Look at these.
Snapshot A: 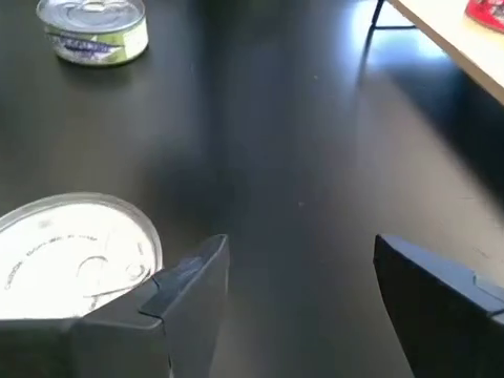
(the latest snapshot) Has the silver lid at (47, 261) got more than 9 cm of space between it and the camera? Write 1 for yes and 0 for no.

1

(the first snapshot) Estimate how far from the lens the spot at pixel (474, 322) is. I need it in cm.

5.9 cm

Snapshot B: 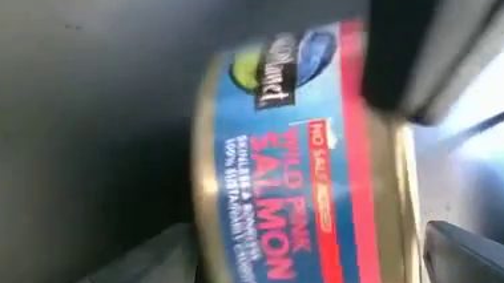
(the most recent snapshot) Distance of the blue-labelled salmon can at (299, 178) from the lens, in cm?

8.5 cm

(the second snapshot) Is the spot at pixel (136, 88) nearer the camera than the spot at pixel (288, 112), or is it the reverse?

The spot at pixel (288, 112)

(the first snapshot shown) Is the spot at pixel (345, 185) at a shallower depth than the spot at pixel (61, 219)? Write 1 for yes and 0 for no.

0

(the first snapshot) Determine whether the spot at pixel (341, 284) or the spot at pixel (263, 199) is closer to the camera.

The spot at pixel (341, 284)

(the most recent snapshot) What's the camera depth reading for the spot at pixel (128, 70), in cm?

14.5 cm

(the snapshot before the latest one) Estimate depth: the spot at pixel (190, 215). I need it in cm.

21.8 cm

